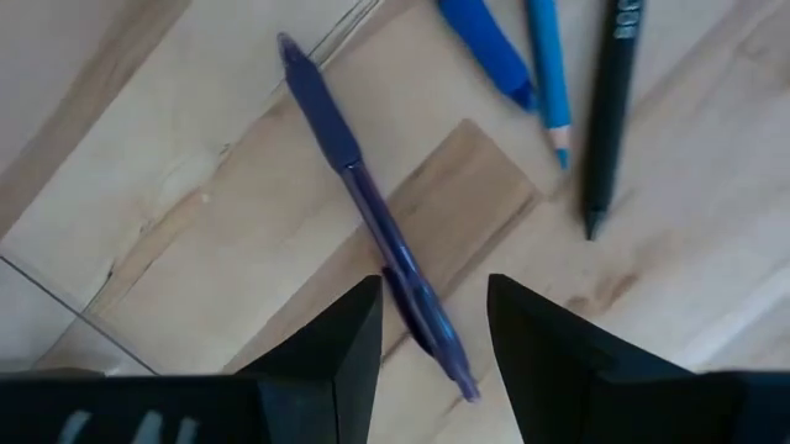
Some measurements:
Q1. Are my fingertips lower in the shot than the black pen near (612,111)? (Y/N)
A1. Y

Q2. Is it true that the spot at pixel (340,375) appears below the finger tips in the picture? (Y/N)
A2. Y

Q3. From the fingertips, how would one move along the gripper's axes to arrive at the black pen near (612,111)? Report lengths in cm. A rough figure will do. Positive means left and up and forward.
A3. (-6, +4, +4)

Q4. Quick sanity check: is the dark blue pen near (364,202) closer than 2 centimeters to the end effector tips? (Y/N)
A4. N

